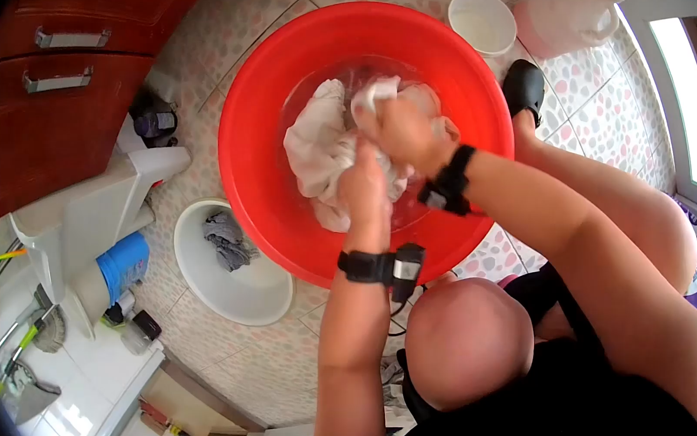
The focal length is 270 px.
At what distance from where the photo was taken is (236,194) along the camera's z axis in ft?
1.455

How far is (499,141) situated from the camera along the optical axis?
344mm

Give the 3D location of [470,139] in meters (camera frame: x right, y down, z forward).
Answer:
(0.209, -0.134, 0.408)

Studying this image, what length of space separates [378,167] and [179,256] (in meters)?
0.562

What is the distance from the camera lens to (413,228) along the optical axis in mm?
527

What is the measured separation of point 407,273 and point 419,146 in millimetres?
147

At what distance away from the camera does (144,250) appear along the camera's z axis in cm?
77.0

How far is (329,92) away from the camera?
0.442 metres

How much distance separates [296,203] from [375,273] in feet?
0.913

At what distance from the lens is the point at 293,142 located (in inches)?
17.72

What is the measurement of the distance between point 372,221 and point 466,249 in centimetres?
21.2

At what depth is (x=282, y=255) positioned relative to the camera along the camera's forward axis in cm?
47.6

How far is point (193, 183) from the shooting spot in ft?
2.119

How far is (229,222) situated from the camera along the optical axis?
1.951ft

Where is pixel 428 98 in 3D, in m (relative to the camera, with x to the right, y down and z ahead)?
(0.137, -0.207, 0.412)

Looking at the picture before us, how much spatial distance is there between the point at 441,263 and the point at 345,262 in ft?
0.698

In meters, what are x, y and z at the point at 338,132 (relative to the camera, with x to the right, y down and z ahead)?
(-0.019, -0.154, 0.463)

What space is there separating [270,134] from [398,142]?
26.6cm
